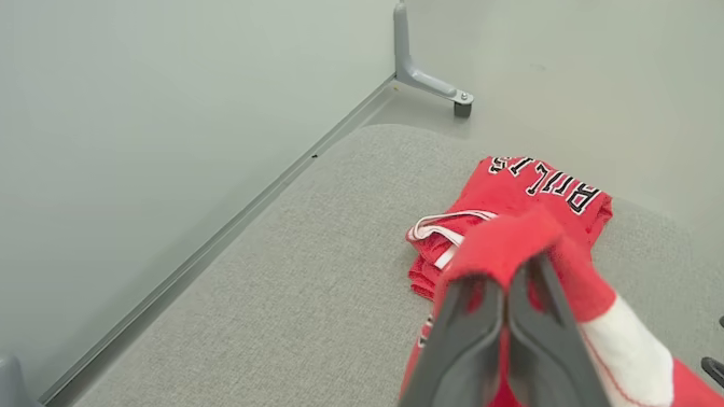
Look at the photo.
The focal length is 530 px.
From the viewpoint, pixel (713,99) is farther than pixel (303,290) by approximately 0.76 m.
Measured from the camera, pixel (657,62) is 1.43 m away.
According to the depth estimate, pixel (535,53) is 1.48 m from the camera.
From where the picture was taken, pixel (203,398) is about 0.45 m away.
